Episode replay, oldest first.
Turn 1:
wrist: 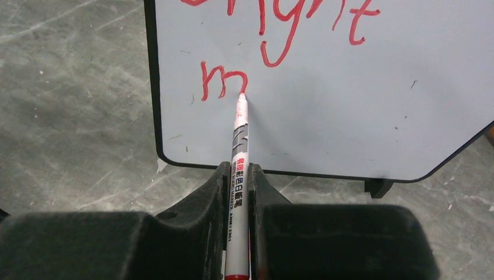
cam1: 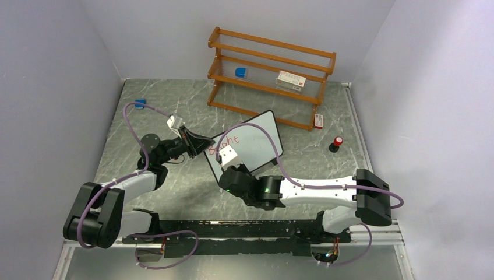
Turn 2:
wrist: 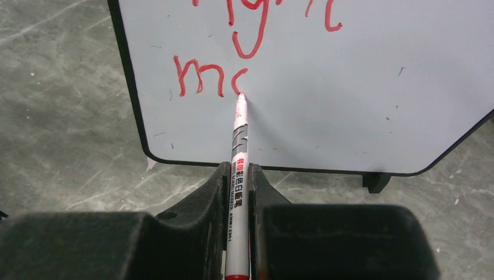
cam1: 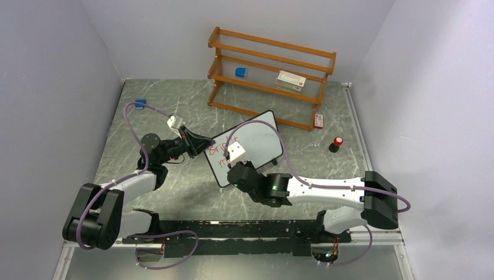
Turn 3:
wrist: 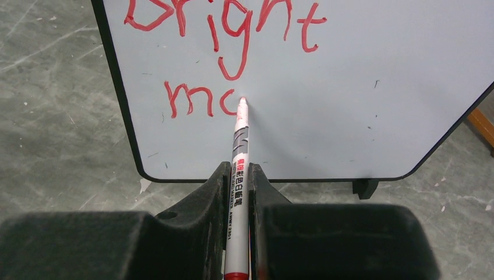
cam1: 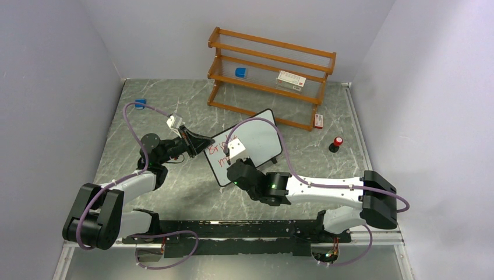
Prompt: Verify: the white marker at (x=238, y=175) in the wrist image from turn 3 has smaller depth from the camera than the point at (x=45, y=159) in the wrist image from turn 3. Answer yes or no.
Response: Yes.

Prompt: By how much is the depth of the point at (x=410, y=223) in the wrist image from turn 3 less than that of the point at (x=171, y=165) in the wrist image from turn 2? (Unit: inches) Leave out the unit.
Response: 9.2

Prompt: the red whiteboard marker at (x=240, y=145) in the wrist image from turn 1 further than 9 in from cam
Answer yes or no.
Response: No.

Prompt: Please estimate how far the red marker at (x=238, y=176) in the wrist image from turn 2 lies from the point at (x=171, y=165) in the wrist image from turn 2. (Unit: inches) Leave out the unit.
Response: 6.0

